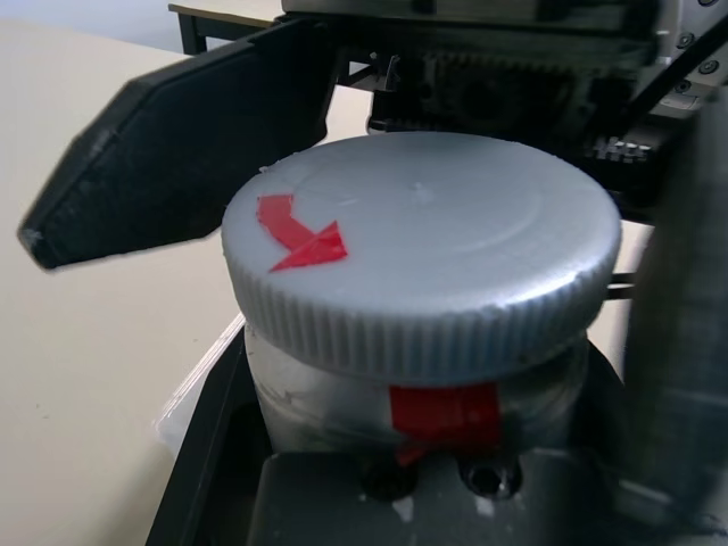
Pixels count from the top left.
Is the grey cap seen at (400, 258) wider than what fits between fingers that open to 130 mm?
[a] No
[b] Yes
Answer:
a
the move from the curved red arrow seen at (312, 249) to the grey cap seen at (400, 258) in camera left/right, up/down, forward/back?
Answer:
right 12 mm, down 1 mm, back 3 mm
